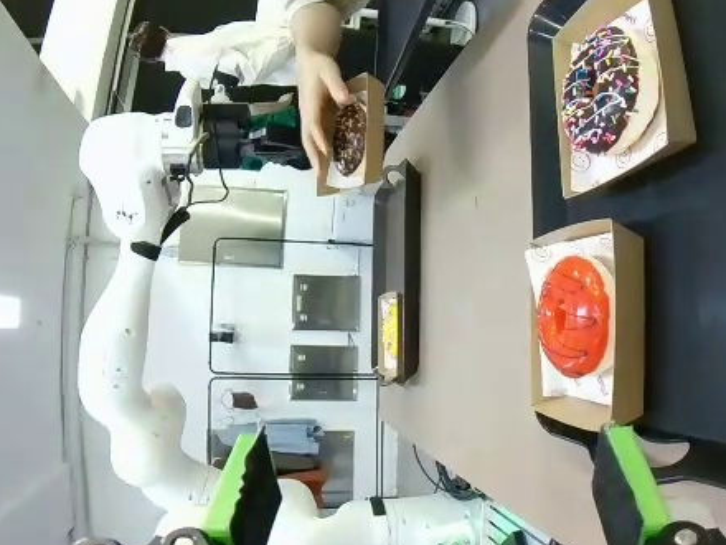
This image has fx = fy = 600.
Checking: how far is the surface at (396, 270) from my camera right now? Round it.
1.0 m
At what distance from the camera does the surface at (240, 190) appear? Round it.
4.6 m
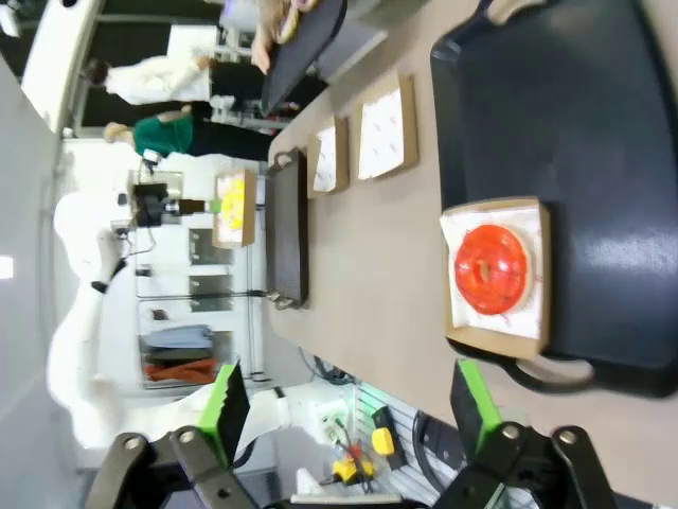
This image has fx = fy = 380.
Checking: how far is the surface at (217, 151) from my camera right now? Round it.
2.8 m
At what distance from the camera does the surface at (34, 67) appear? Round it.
3.0 m
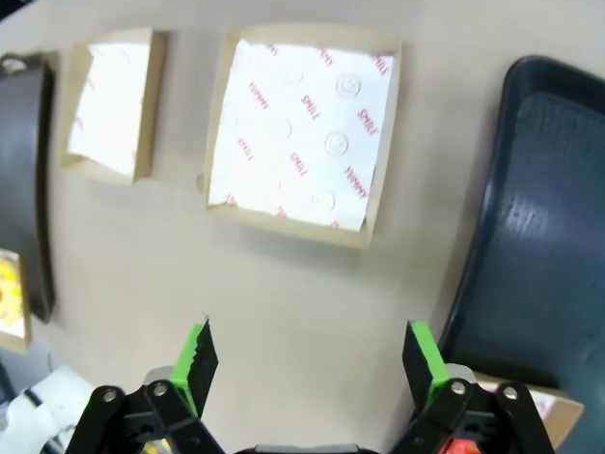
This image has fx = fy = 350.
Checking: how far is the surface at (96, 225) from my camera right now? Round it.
0.4 m
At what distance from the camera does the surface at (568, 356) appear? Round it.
0.2 m
